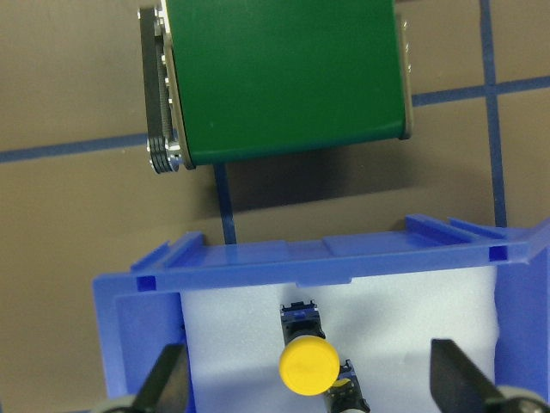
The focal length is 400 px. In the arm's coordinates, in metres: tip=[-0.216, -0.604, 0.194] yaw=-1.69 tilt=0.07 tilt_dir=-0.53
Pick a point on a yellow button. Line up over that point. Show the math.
Yellow button: pixel (310, 361)
Going straight down, the gripper lands at: (285, 261)
Offset right in the picture: about 0.011 m
Offset up in the picture: about -0.046 m
Picture right, in the arm's axes = (cos(yaw), sin(yaw)) = (cos(-1.69), sin(-1.69)) = (-0.119, -0.993)
Picture up, in the arm's axes = (-sin(yaw), cos(yaw)) = (0.993, -0.119)
Move = offset right * picture right + offset up * picture up = 0.011 * (-0.119, -0.993) + (-0.046) * (0.993, -0.119) = (-0.047, -0.005) m
Goal = tip + move = (-0.216, -0.604) + (-0.047, -0.005) = (-0.263, -0.609) m
Distance to move = sqrt((-0.047)^2 + (-0.005)^2) = 0.047 m
Lined up already (within 0.02 m)? 0.047 >= 0.02, so no
